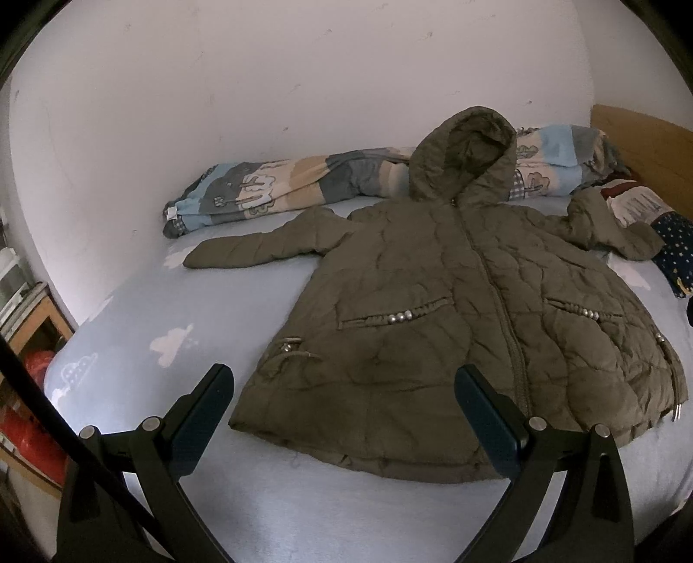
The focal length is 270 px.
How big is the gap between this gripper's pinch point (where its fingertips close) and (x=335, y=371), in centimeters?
13.1

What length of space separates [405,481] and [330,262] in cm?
32.5

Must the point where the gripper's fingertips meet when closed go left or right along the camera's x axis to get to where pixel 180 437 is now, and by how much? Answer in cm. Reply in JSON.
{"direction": "left", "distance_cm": 5.0}

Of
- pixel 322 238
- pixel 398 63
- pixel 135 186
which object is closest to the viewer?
pixel 322 238

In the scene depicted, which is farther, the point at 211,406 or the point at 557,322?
the point at 557,322

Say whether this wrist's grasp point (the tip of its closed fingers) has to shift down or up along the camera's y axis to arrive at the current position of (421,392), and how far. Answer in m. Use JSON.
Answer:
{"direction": "down", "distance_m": 0.055}

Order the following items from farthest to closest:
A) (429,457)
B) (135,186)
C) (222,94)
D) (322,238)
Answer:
1. (222,94)
2. (135,186)
3. (322,238)
4. (429,457)

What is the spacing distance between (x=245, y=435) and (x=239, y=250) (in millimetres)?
431

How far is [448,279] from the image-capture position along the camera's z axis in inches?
13.25

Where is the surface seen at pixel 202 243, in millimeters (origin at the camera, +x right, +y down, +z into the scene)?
(-375, -123, 630)

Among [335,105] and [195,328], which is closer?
[195,328]

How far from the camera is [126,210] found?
2.128 ft

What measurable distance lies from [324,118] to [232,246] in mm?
825

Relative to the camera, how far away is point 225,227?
31.11 inches

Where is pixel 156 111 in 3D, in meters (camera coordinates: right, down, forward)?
(-0.750, -0.707, 0.682)

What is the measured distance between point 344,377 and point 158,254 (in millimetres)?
824

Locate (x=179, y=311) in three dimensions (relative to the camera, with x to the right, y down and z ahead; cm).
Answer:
(-31.7, 4.2, 44.3)

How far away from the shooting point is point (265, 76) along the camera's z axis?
0.92m

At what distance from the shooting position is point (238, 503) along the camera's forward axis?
0.17 meters

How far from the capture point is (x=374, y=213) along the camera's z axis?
57.2cm

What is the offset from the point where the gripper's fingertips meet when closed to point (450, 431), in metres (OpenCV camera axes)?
(0.084, 0.077, 0.046)

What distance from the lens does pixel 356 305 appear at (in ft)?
1.07

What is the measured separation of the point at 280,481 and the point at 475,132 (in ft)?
2.54

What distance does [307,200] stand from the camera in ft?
2.52

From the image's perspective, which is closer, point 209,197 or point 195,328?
point 195,328

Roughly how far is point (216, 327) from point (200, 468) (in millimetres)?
233

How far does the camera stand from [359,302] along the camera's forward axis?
33.1 cm
